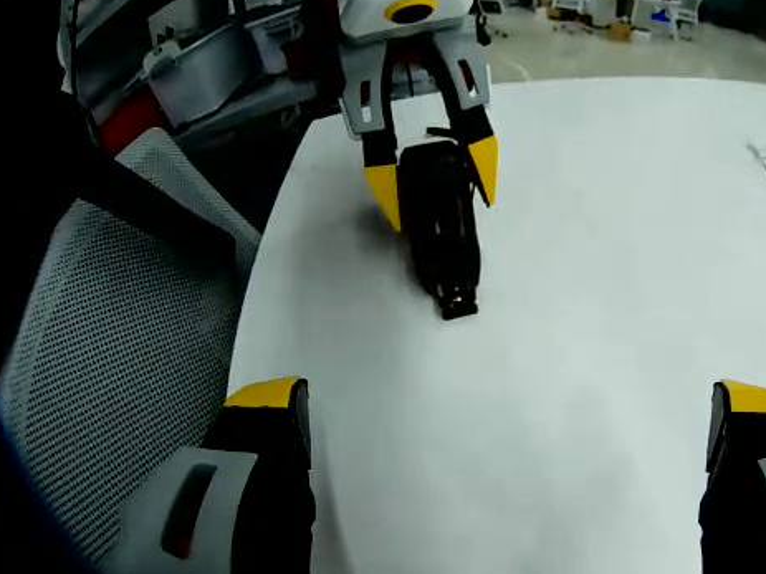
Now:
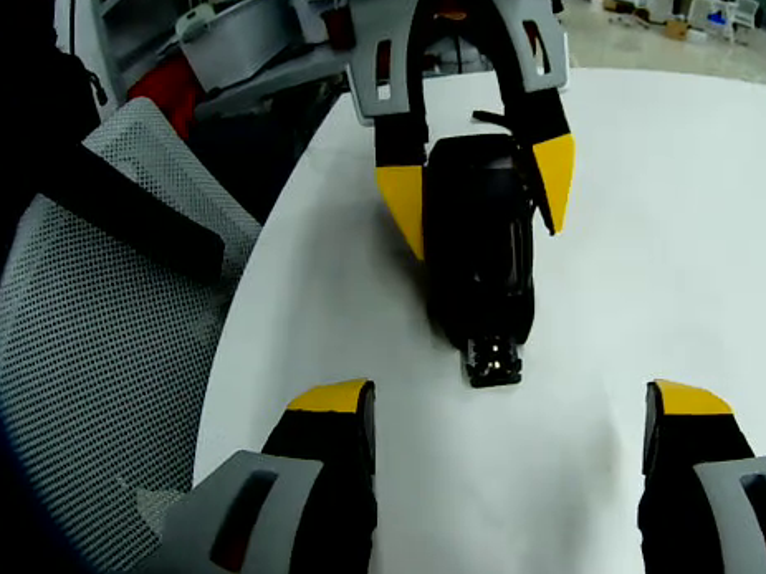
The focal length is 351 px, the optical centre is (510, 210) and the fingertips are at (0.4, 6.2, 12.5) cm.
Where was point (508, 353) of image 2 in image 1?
[466, 290]
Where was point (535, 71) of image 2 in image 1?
[468, 95]
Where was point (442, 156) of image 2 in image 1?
[407, 158]
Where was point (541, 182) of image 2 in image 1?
[476, 169]
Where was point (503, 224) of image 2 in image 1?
[453, 198]
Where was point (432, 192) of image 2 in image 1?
[403, 183]
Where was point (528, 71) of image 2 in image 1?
[463, 95]
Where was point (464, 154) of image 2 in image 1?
[422, 156]
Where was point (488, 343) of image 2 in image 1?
[451, 285]
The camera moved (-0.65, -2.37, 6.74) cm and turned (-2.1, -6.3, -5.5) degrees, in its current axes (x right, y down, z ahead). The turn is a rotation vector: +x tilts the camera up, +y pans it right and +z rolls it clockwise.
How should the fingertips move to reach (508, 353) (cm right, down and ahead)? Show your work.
Match in image 1: (466, 290)
Lens distortion: small
With the camera's turn undone = (466, 290) rotated by (2.1, 6.3, 5.5) degrees = (498, 273)
Disparity in y = 273 − 353 = -80 px
Pixels from centre = 273 − 210 = 63 px
Depth = (focal length × move down − pixels from centre × move ahead) ÷ disparity = (351 × (-2.37) − 63 × 6.74) ÷ (-80) = (-831.87 − 424.62) ÷ (-80) = -1256.49 ÷ (-80) = 15.7 cm
Right of the camera ≈ -0.1 cm
Down from the camera ≈ 6.9 cm
Offset = (right, down, depth) − fingertips = (-0.1, 6.9, 15.7) − (0.4, 6.2, 12.5) = (-0.5, 0.7, 3.2) cm
Between the fingers? no
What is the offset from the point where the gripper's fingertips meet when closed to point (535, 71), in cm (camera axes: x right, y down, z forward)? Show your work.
Match in image 1: (468, 95)
Lens distortion: too large to triangulate
Depth by eye ≈ 14.3 cm
Right of the camera ≈ 1.1 cm
Down from the camera ≈ -6.0 cm
Offset = (right, down, depth) − fingertips = (1.1, -6.0, 14.3) − (0.4, 6.2, 12.5) = (0.7, -12.2, 1.8) cm
Between the fingers? no
